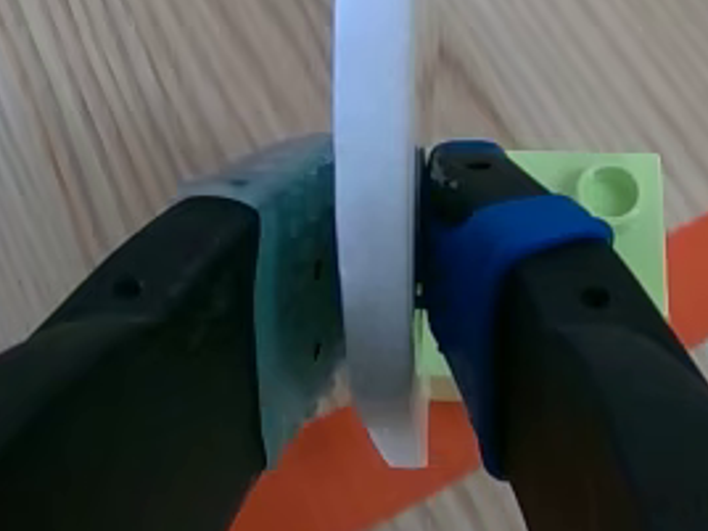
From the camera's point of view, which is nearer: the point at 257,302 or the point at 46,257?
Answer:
the point at 257,302
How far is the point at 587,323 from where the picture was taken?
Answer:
84 mm
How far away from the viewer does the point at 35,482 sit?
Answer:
73 mm
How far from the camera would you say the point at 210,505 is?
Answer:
99 mm
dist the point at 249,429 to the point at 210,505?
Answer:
9 mm
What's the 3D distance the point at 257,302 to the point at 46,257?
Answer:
99 mm
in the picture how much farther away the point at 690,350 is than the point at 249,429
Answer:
69 mm
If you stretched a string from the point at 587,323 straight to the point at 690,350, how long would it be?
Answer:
97 mm
